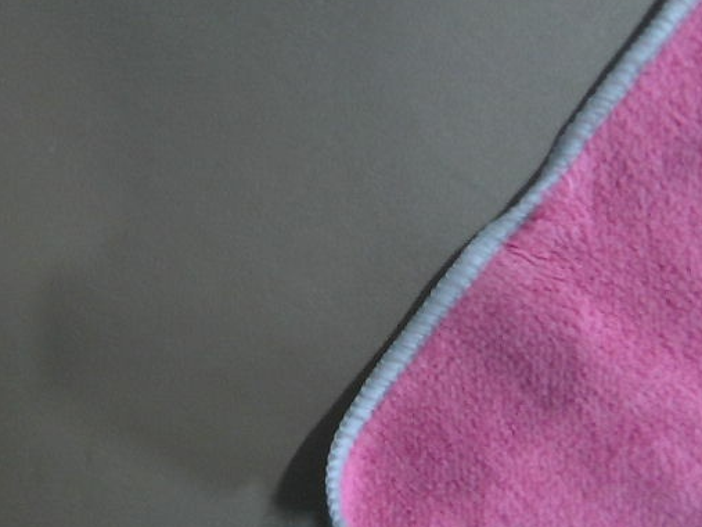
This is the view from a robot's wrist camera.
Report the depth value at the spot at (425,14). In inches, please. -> 6.4 inches
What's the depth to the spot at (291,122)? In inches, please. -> 6.5 inches
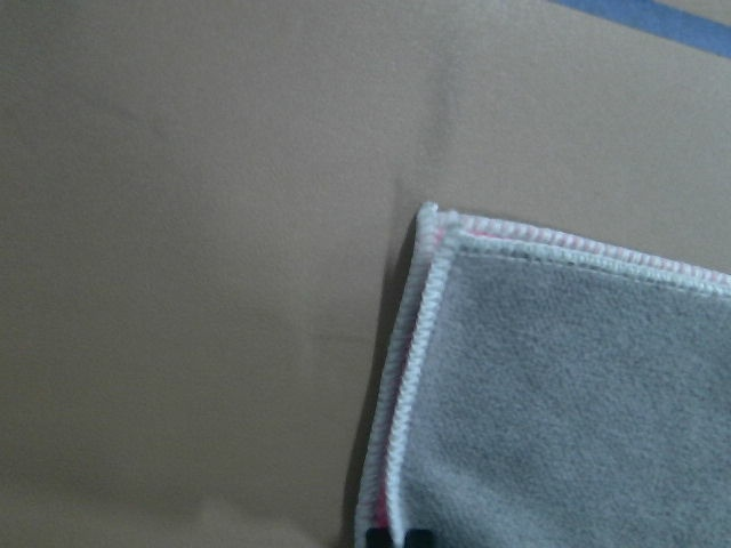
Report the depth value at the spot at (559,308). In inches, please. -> 6.4 inches
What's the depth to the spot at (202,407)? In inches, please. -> 5.9 inches
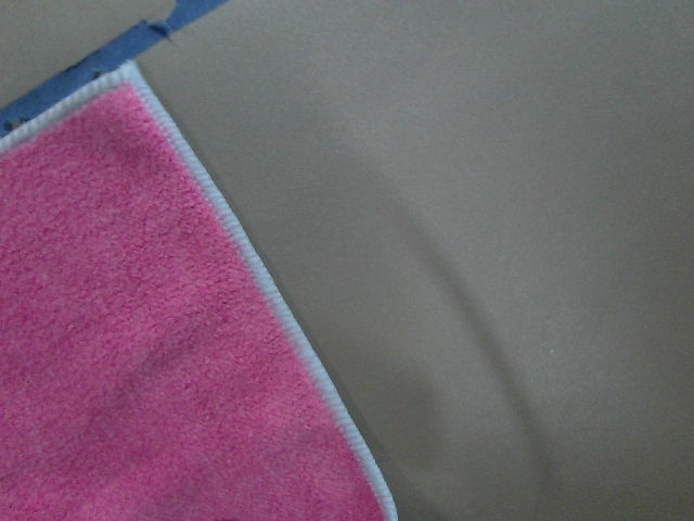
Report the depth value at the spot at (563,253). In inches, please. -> 7.7 inches
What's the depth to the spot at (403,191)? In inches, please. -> 7.6 inches
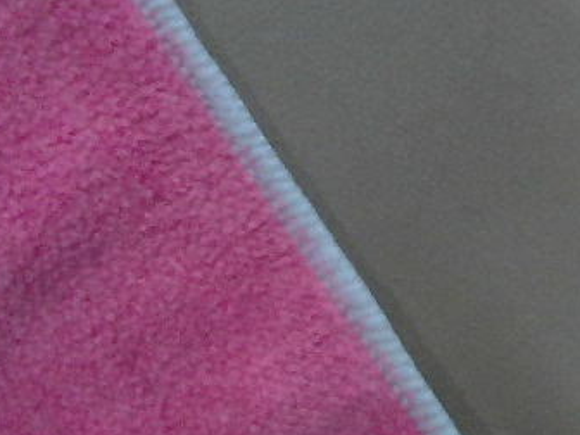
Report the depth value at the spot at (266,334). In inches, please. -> 6.1 inches
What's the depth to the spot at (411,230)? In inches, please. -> 6.0 inches
